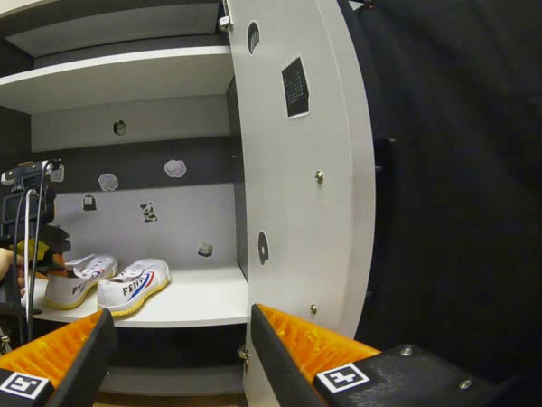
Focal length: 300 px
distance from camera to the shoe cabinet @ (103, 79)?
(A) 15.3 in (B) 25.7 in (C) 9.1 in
(A)
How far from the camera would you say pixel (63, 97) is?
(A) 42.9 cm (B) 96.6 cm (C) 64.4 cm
(A)
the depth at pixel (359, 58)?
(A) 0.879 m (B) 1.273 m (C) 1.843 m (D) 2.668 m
(A)
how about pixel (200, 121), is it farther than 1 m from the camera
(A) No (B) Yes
(A)
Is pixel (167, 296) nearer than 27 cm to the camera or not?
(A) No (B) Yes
(A)
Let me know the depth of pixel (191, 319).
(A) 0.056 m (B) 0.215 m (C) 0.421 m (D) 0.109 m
(C)
